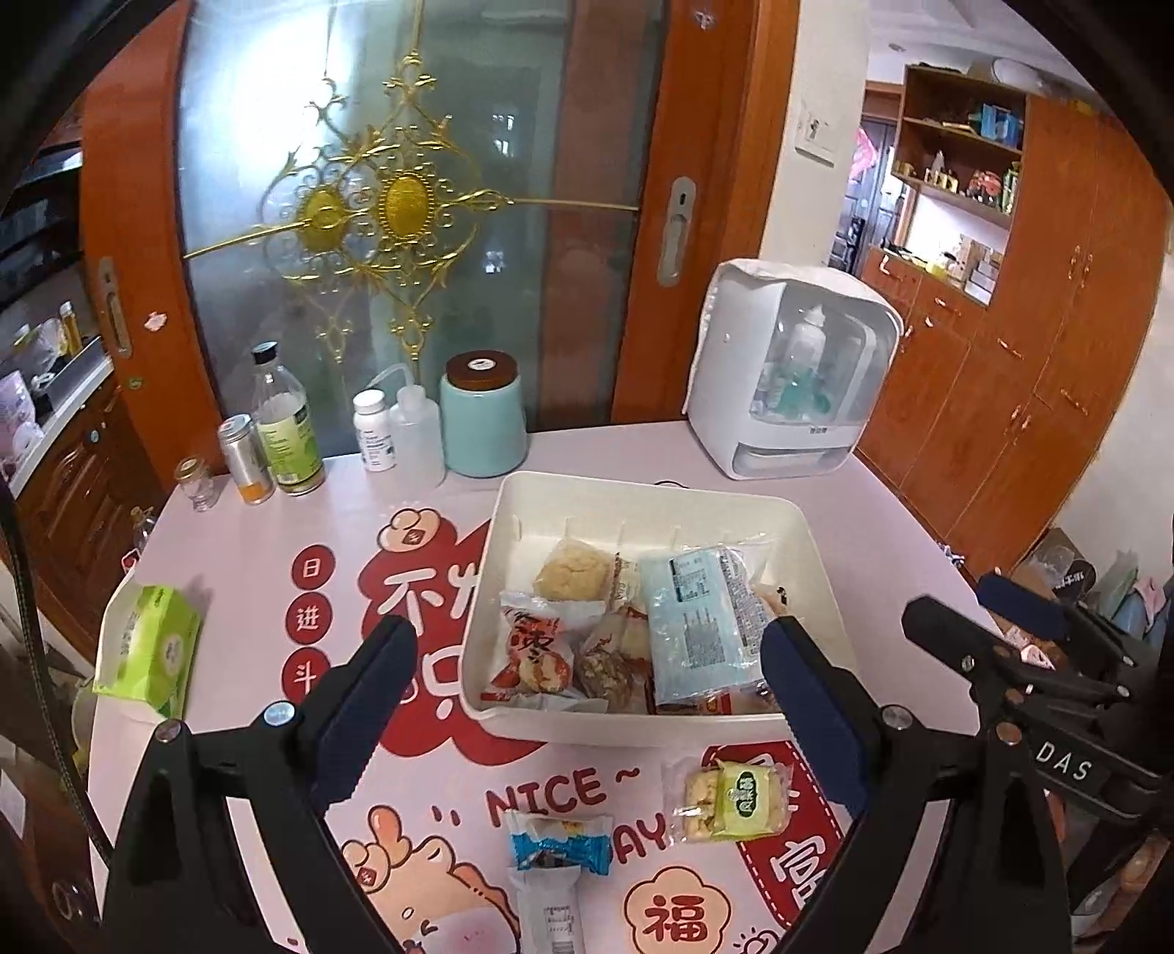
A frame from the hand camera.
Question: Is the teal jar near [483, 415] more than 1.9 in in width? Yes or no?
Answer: yes

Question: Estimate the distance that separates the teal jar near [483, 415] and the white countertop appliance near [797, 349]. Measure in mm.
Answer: The distance is about 400 mm.

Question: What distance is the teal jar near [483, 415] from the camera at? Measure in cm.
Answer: Estimated at 50.4 cm.

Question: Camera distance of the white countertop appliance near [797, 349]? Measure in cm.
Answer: Looks like 51.1 cm.

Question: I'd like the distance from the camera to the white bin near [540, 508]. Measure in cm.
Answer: The white bin near [540, 508] sits about 47.0 cm away.

